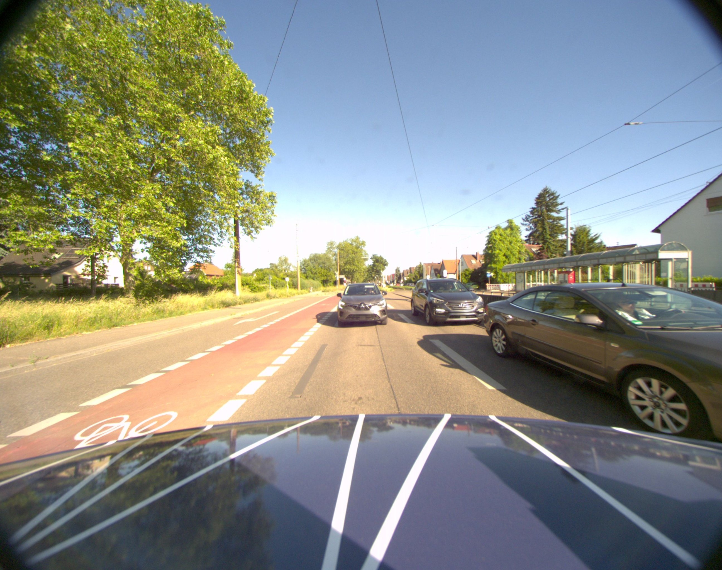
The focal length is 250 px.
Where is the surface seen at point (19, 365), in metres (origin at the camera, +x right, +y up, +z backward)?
(-7.63, -1.72, -5.64)

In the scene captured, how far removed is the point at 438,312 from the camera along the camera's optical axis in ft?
27.3

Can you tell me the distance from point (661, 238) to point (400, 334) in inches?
1372

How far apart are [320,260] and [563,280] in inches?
2286

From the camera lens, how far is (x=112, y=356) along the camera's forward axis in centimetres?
666

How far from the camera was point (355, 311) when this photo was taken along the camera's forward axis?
8.83 meters

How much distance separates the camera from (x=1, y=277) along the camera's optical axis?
28399 millimetres

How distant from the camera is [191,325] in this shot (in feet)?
35.3

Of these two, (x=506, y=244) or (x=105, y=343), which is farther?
(x=506, y=244)

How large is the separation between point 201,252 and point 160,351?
11817 millimetres

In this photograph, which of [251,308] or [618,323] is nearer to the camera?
[618,323]

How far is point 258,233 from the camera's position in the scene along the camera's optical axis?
1874 cm

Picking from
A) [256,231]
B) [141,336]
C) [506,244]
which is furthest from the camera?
[506,244]

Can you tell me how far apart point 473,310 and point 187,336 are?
9.87 metres

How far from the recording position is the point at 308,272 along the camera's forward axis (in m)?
65.2

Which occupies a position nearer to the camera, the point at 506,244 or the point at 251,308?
the point at 251,308

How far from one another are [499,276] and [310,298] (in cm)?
3451

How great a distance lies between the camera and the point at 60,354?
647cm

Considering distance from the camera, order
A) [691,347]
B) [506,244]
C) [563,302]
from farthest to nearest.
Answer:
[506,244], [563,302], [691,347]

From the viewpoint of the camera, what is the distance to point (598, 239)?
49.8m

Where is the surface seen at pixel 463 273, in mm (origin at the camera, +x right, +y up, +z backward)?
(26358, 3764, -65838)

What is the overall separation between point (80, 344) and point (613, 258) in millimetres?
22335

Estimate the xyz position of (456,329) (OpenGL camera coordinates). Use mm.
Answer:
(3161, -1403, -8524)
